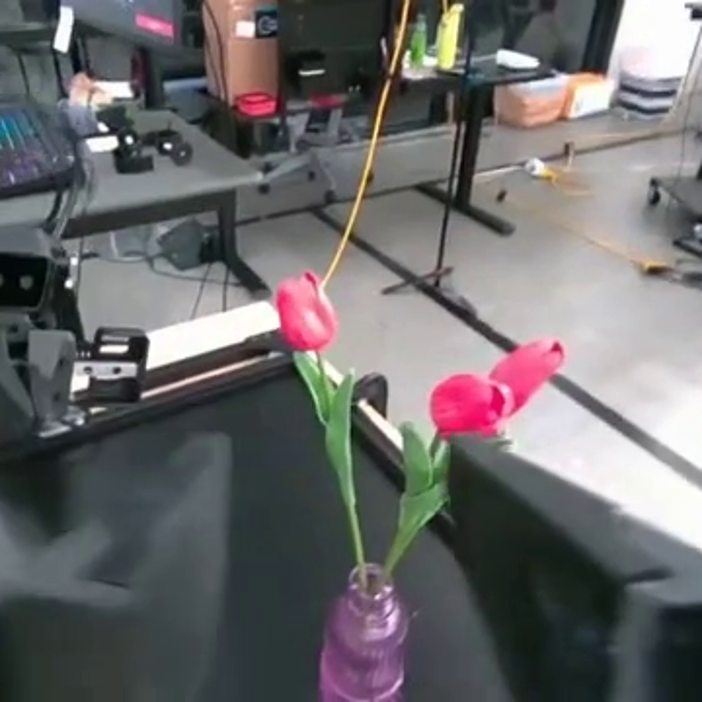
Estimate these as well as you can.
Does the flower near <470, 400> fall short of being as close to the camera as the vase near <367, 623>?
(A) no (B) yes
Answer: A
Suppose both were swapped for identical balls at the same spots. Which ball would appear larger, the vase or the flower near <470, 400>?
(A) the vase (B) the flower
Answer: B
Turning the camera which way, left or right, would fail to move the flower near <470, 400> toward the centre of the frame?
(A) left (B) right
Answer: A
